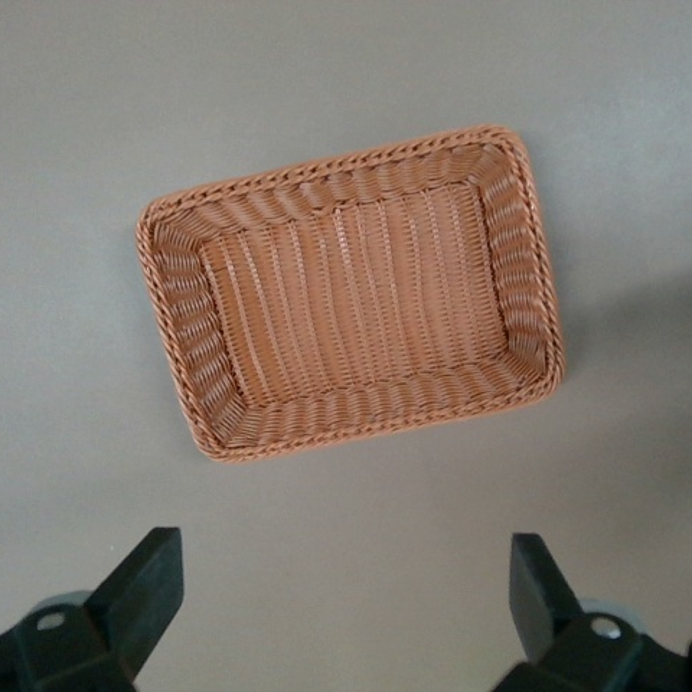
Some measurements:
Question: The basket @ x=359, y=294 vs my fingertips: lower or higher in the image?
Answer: higher

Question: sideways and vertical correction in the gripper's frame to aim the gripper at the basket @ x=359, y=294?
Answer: left: 12 millimeters; up: 84 millimeters

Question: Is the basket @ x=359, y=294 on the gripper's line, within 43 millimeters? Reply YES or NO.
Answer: NO

